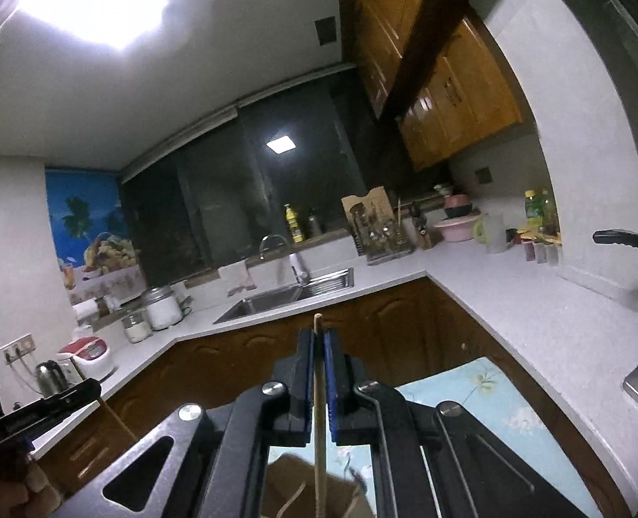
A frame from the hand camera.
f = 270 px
<question>Estimate the real-world distance between the spot at pixel (194, 239) and the spot at pixel (544, 279). Report lengths in metres. No need to be exact. Format: JSON</question>
<answer>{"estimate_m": 2.2}</answer>
<question>In this picture, how far from the camera is the spot at pixel (544, 279) in metres? No need to be exact. Format: JSON</question>
<answer>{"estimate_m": 0.6}</answer>
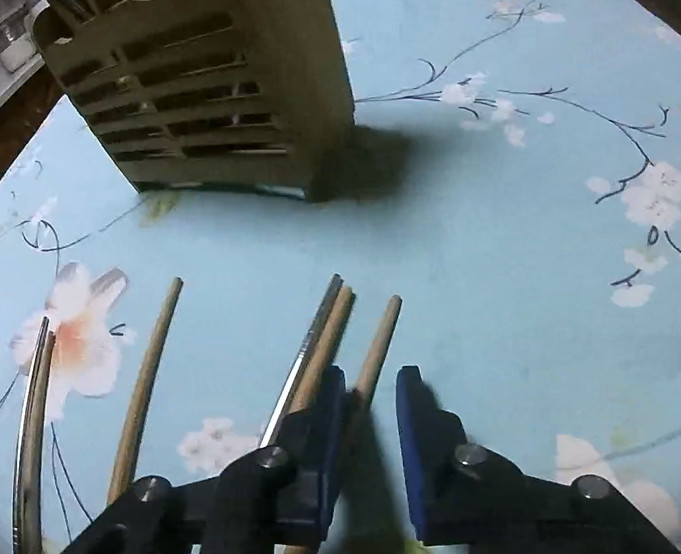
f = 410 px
<question>Estimate the real-world distance between the spot at pixel (65, 480) and the spot at pixel (596, 448). Report lengths in metres. No need to be exact. Format: JSON</question>
<answer>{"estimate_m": 0.2}</answer>
<question>In this picture, how far from the camera is the spot at pixel (381, 509) in metres? No need to be exact. Format: JSON</question>
<answer>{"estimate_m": 0.1}</answer>
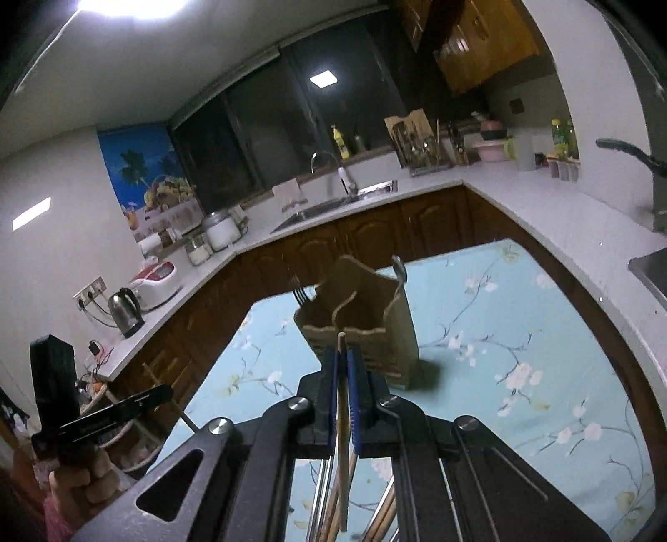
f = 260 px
<question>Estimate the real-world distance between the spot at pixel (166, 251) and the spot at pixel (239, 305). Report lengths in metres. No need to be exact. Format: JSON</question>
<answer>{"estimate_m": 0.8}</answer>
<question>In this picture, how far from the camera is the spot at pixel (258, 290) in metres? No need to be exact. Format: JSON</question>
<answer>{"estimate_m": 1.7}</answer>
